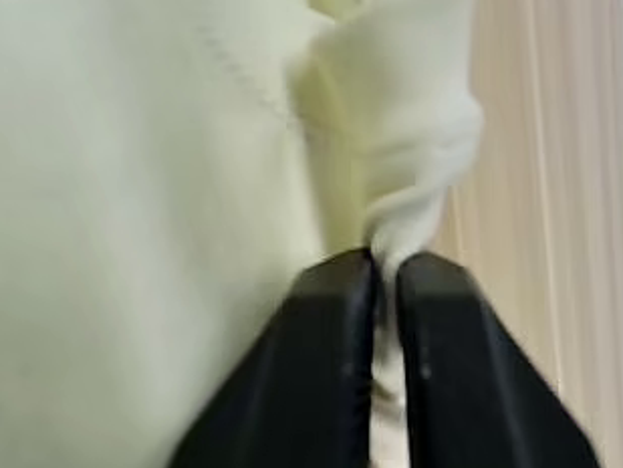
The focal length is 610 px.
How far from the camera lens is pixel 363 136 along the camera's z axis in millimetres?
92

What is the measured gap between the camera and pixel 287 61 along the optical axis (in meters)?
0.103

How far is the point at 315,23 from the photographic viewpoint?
105 mm

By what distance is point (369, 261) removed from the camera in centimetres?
7.9

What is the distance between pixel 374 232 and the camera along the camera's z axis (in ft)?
0.286

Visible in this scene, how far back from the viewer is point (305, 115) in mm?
100
